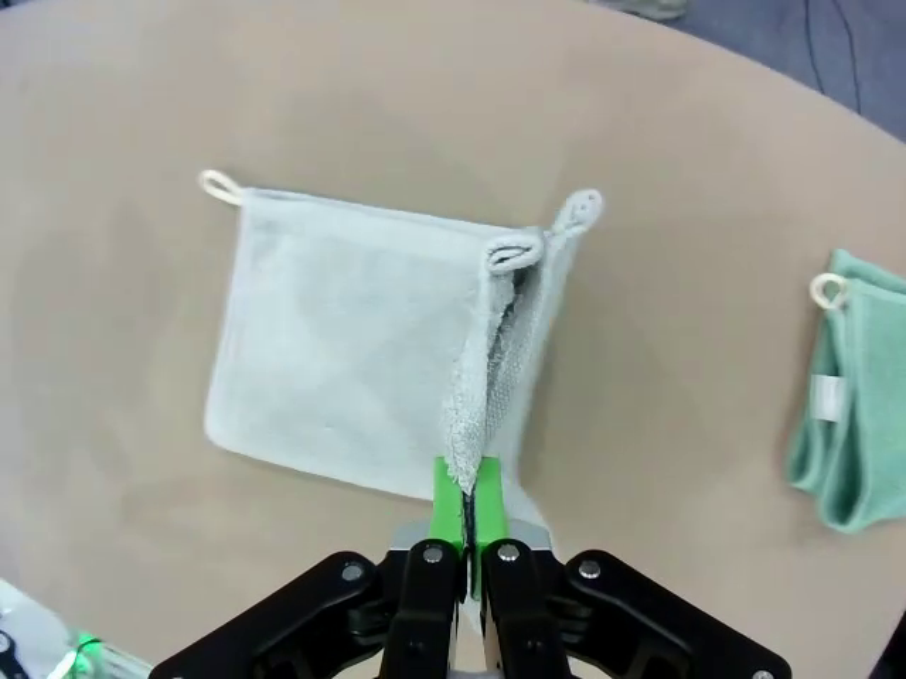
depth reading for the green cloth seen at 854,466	27.9 cm
